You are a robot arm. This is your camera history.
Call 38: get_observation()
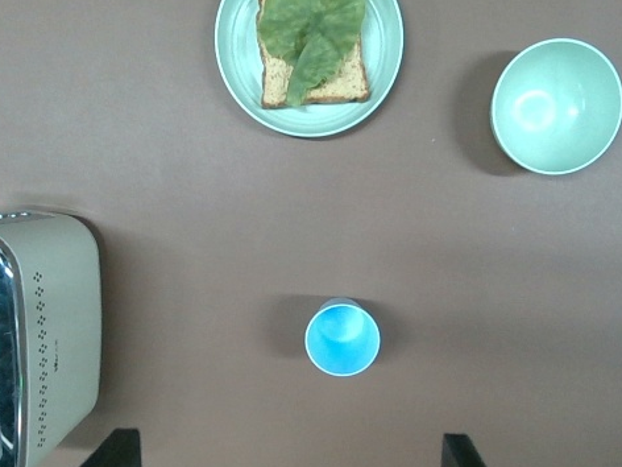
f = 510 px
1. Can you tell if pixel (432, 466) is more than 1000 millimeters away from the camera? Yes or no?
No.
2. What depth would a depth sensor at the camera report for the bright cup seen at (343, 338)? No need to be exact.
From the viewpoint of this photo, the bright cup seen at (343, 338) is 585 millimeters away.
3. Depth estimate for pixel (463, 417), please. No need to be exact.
The z-distance from the camera to pixel (463, 417) is 611 millimeters.
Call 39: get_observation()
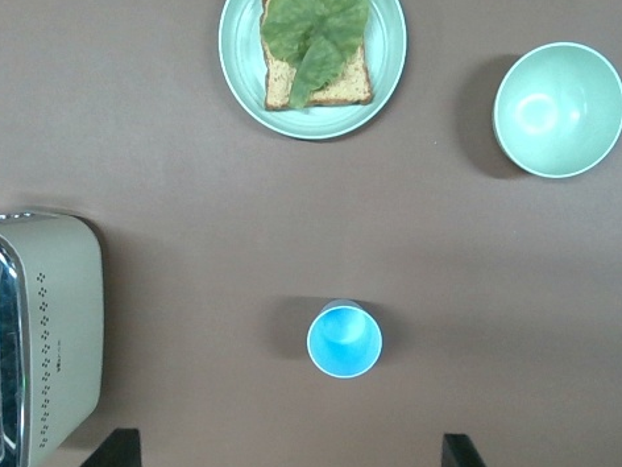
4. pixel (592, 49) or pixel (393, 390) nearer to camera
Comparing pixel (592, 49) and pixel (393, 390), the smaller distance from the camera belongs to pixel (592, 49).
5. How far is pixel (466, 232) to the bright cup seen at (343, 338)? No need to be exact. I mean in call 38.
The actual distance between pixel (466, 232) and the bright cup seen at (343, 338) is close to 188 millimeters.
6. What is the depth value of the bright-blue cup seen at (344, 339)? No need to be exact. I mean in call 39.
The camera depth at the bright-blue cup seen at (344, 339) is 586 millimeters.
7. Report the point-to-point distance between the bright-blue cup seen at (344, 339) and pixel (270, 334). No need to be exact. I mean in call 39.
A straight line from the bright-blue cup seen at (344, 339) to pixel (270, 334) would be 90 millimeters long.
